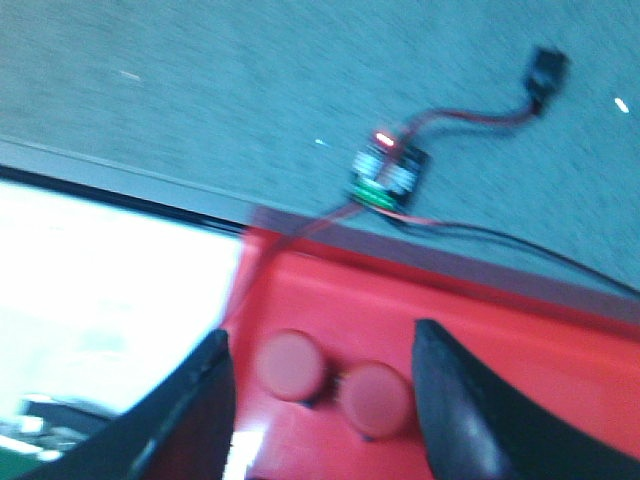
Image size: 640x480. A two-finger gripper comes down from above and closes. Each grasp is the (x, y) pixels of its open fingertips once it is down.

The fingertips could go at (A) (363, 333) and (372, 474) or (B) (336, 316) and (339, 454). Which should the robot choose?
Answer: A

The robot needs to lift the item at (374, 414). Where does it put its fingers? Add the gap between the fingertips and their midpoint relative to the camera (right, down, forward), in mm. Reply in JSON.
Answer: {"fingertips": [[356, 347], [381, 460]], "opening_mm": 63, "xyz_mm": [30, 101, 290]}

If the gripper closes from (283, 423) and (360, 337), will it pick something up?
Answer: No

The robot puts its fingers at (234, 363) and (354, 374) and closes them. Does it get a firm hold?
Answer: No

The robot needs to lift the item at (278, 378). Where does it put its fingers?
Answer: [[249, 395], [335, 343]]

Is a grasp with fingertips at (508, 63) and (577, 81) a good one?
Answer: Yes

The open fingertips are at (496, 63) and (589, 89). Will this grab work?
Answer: Yes

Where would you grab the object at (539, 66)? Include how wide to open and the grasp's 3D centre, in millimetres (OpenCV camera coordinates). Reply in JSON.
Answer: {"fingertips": [[507, 76], [573, 94]], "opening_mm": 41, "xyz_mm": [139, -89, 308]}

